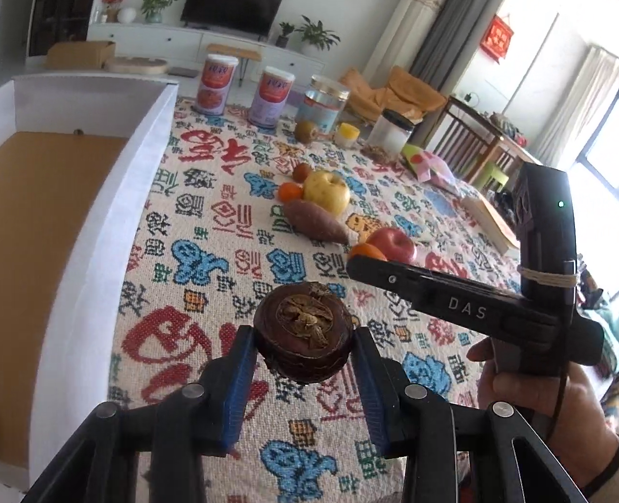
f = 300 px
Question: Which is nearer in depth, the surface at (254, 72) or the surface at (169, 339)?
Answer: The surface at (169, 339)

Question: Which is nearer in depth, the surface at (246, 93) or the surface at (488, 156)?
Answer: The surface at (488, 156)

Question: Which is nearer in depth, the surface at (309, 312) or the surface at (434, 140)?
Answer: The surface at (309, 312)

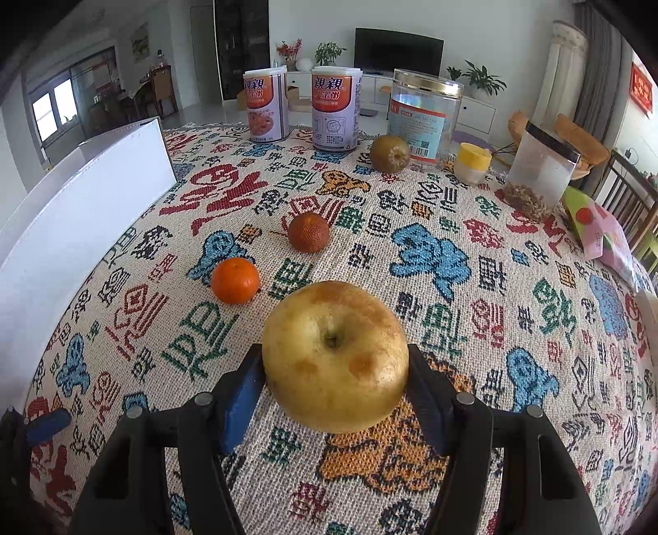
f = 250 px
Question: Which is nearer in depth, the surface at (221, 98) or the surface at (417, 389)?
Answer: The surface at (417, 389)

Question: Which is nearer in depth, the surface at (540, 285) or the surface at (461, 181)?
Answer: The surface at (540, 285)

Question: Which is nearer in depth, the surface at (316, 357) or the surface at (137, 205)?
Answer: The surface at (316, 357)

